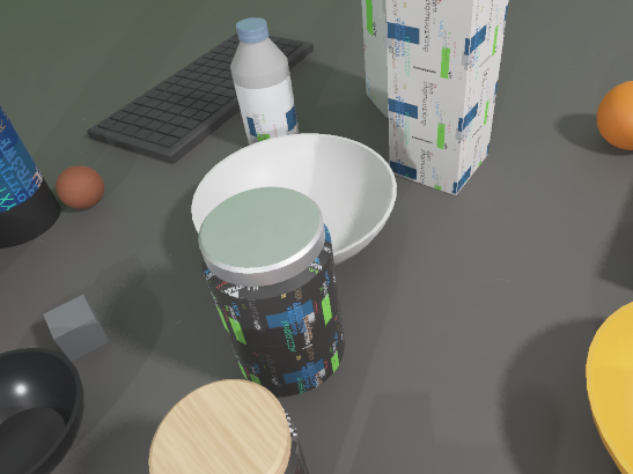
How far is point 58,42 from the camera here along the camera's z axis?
2.875 feet

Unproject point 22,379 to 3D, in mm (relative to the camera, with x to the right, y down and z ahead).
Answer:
(-203, 99, 390)

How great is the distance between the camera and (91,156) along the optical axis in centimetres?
62.4

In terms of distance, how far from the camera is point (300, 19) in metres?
0.858

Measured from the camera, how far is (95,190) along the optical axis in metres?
0.535

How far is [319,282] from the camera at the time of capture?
0.311 metres

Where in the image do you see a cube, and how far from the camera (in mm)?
[75,327], 405 mm

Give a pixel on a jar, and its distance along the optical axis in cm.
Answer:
(229,454), 24.6 cm

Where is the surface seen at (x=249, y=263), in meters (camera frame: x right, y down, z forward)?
(-0.035, 0.014, 0.289)

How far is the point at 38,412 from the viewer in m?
0.388

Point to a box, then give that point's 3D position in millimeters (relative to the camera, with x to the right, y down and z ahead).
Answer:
[444, 59], at (106, -146, 419)

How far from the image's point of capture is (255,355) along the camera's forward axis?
34.0cm

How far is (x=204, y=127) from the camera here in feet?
2.031

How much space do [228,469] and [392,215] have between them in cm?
30.5

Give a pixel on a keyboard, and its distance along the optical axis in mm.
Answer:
[185, 104], 655 mm
